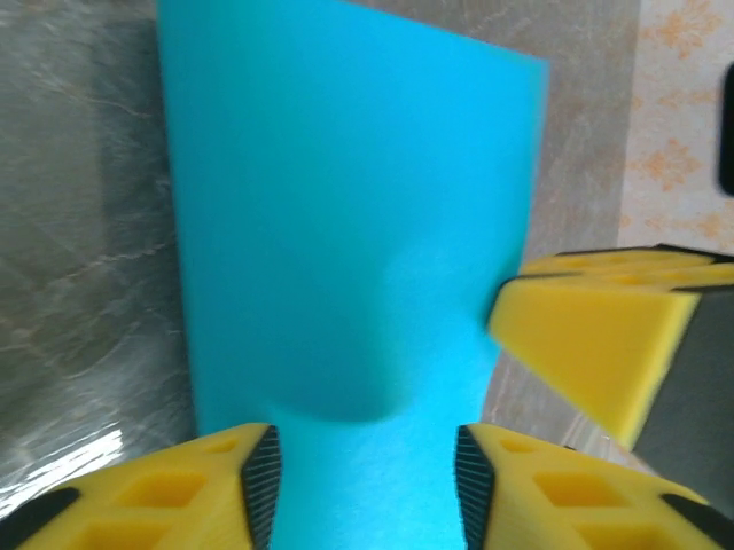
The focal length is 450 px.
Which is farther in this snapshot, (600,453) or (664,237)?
(600,453)

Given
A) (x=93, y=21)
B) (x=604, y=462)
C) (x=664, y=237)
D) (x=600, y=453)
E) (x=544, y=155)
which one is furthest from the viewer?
(x=600, y=453)

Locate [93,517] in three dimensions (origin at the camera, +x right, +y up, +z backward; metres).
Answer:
(-0.035, -0.031, -0.058)

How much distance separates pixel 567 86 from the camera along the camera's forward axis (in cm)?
31.2

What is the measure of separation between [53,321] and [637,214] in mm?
625

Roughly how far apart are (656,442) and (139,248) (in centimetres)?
12.3

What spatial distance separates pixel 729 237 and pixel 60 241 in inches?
25.14

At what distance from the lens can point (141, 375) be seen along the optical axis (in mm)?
111

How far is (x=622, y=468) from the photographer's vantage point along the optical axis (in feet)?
0.23

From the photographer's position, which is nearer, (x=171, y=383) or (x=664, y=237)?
(x=171, y=383)

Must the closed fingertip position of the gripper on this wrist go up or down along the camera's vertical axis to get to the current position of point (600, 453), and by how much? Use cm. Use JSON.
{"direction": "down", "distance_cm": 21.6}

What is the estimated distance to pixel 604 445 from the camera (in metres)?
0.66

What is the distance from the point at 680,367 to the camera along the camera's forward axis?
0.301ft

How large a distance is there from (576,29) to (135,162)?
1.053 ft

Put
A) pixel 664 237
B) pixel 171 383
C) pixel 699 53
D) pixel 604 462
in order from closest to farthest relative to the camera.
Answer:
1. pixel 604 462
2. pixel 171 383
3. pixel 699 53
4. pixel 664 237

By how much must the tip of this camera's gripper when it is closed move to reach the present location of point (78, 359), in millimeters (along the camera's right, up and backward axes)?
(-64, 16, -5)

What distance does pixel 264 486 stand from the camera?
87 mm

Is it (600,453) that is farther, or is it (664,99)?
(600,453)

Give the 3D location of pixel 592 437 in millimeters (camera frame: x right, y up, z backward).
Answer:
(299, -209, -580)

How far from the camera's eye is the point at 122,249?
0.10 metres

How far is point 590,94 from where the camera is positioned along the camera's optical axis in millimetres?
354

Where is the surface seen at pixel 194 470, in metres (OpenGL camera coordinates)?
(-0.026, -0.030, -0.070)

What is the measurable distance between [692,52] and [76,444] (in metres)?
0.62

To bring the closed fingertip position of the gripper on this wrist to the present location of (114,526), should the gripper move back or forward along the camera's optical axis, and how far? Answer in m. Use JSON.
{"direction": "back", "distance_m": 0.036}

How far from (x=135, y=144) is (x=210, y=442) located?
0.221 ft

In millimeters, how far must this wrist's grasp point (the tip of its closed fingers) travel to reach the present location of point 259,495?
23

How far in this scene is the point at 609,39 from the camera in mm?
372
